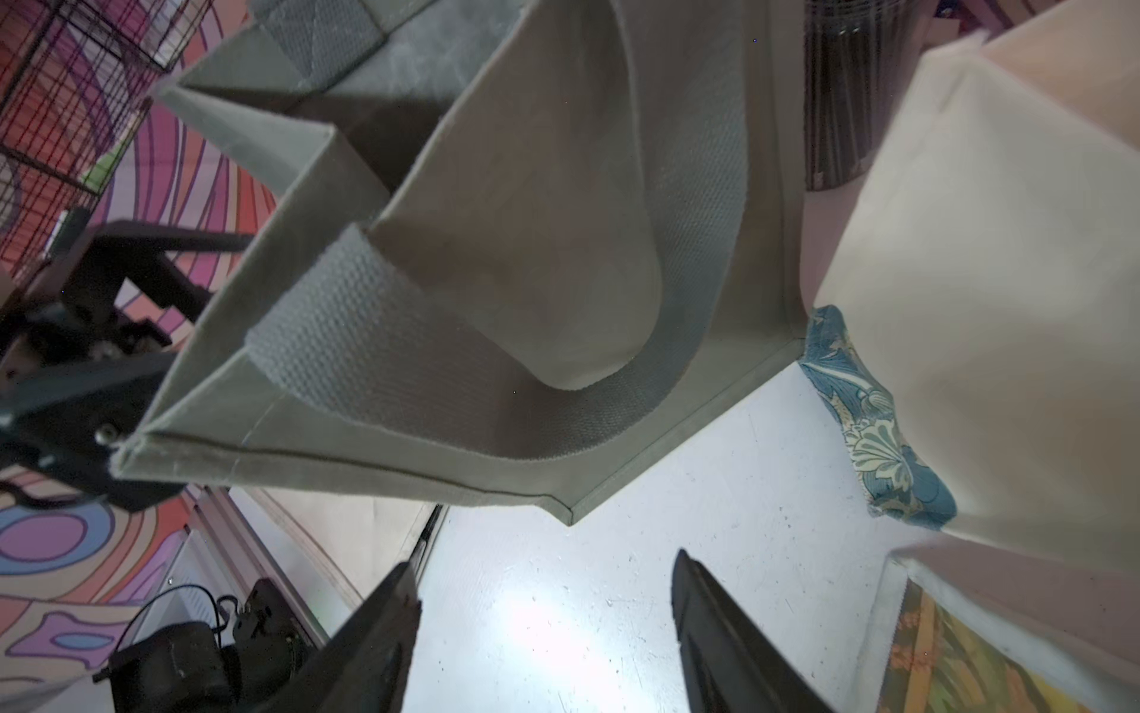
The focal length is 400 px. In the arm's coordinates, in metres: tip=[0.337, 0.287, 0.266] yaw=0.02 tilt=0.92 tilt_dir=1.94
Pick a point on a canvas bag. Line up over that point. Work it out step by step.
Canvas bag: pixel (975, 377)
Going straight down, the gripper lands at: (687, 547)
Error right in the image ~ 0.122 m
Error up in the image ~ 0.057 m
Image right, in the arm's axes = (cos(yaw), sin(yaw)) = (cos(0.02), sin(0.02)) = (1.000, 0.020)
Image up, in the arm's axes = (-sin(yaw), cos(yaw)) = (-0.020, 1.000)
Move = error right * image right + error up * image up = 0.122 * (1.000, 0.020) + 0.057 * (-0.020, 1.000) = (0.121, 0.059) m
Goal = tip + move = (0.337, 0.287) + (0.121, 0.059) = (0.458, 0.346) m
Length of the move = sqrt(0.121**2 + 0.059**2) = 0.135 m
Lined up already (within 0.02 m)? 0.135 >= 0.02, so no
